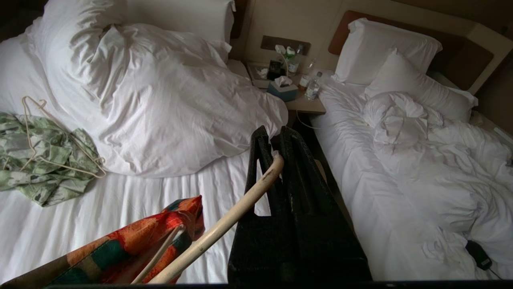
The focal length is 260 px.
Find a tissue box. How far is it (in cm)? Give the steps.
Position in the image: (285, 92)
Endpoints: (267, 89), (296, 94)
Apparent size = √((296 - 267)² + (94 - 89)²) = 29 px
Real size ≈ 18.7 cm
Depth = focal length · real size / apparent size = 260 · 18.7 / 29 = 167.7 cm
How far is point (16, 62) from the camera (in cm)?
91.2
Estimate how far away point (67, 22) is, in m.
0.813
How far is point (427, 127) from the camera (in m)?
1.455
